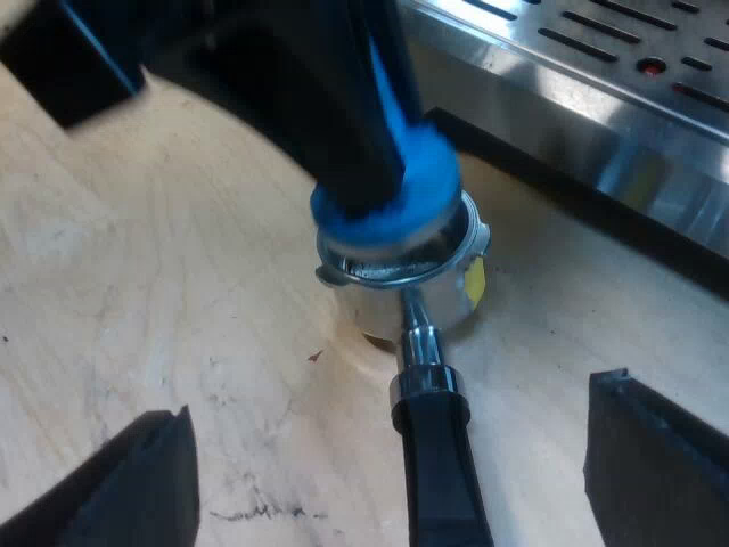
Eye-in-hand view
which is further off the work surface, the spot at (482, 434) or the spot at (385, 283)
It's the spot at (385, 283).
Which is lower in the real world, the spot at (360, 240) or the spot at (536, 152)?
The spot at (536, 152) is lower.
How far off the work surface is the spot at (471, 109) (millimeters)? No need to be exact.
It's 32 mm up.
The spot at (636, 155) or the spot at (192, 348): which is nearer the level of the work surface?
It's the spot at (192, 348).
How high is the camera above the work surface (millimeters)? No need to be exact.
It's 222 mm up.
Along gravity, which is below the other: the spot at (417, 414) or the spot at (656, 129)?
It's the spot at (417, 414).
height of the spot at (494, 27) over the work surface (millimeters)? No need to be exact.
Its height is 57 mm.
